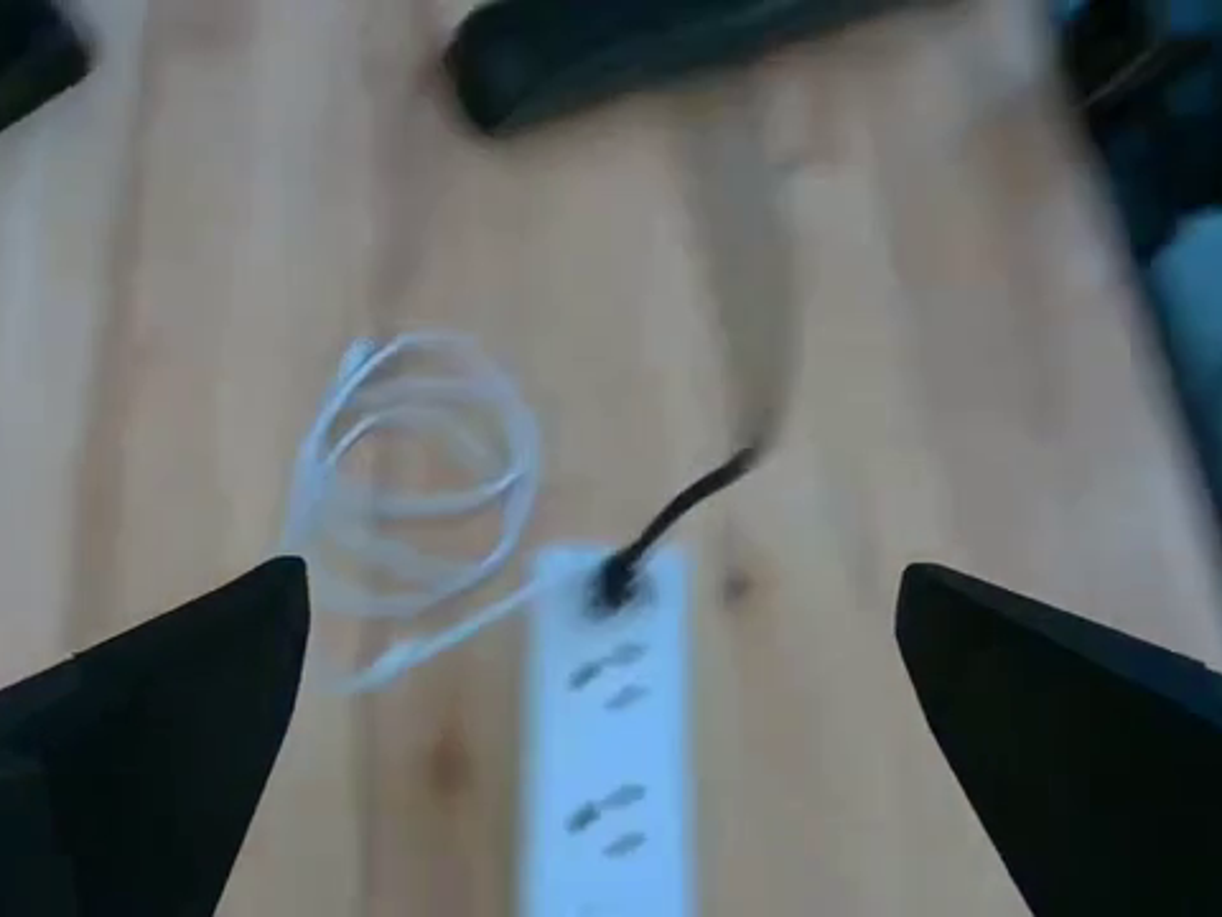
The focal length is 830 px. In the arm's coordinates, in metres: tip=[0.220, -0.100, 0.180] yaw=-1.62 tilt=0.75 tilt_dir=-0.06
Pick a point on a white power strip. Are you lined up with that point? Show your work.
White power strip: at (607, 750)
Where the gripper would land, going straight down: (551, 737)
Gap right in the image ≈ 0.019 m
Gap up in the image ≈ -0.004 m
Image right, in the arm's axes = (cos(yaw), sin(yaw)) = (cos(-1.62), sin(-1.62)) = (-0.049, -0.999)
Image up, in the arm's axes = (-sin(yaw), cos(yaw)) = (0.999, -0.049)
Move = gap right × image right + gap up × image up = 0.019 × (-0.049, -0.999) + (-0.004) × (0.999, -0.049) = (-0.005, -0.019) m
Target = tip + move = (0.220, -0.100) + (-0.005, -0.019) = (0.215, -0.119) m
Length of the move = √((-0.005)² + (-0.019)²) = 0.01965 m
Lined up (within 0.02 m)? 0.01965 < 0.02, so yes
